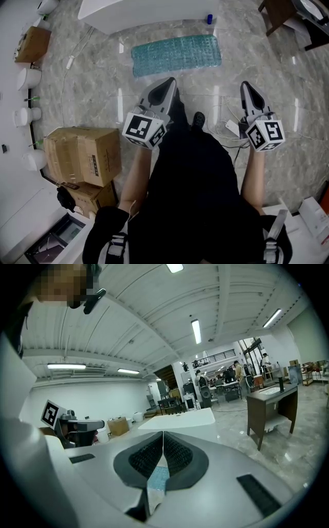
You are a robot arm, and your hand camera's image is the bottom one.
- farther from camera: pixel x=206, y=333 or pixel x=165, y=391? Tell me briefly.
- From the camera's viewpoint, the farther of pixel x=206, y=333 and pixel x=165, y=391 is pixel x=165, y=391.
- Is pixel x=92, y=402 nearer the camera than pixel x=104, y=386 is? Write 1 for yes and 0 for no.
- 1
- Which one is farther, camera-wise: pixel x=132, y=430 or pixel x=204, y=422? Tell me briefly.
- From the camera's viewpoint, the farther of pixel x=132, y=430 and pixel x=204, y=422 is pixel x=132, y=430.
